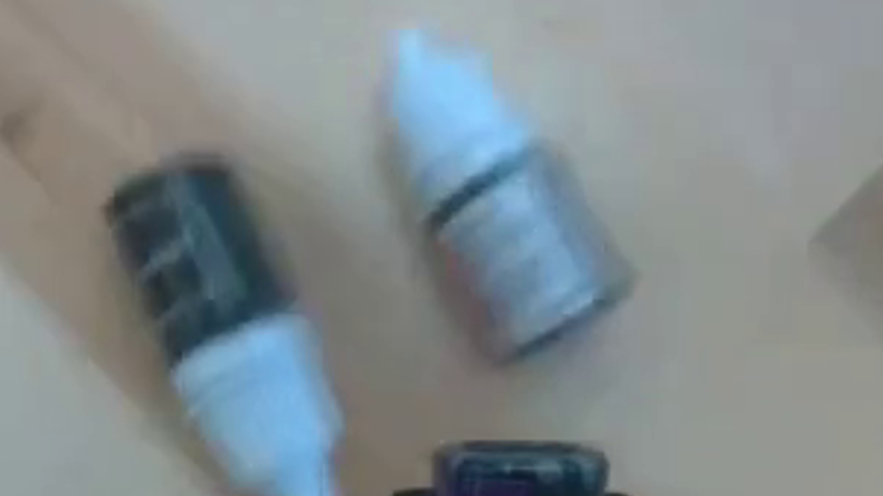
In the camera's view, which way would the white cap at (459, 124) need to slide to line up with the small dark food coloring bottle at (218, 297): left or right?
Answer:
Left
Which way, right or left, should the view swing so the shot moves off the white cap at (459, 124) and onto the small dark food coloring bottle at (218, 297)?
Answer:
Left
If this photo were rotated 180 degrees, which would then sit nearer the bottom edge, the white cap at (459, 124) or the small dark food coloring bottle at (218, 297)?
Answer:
The white cap
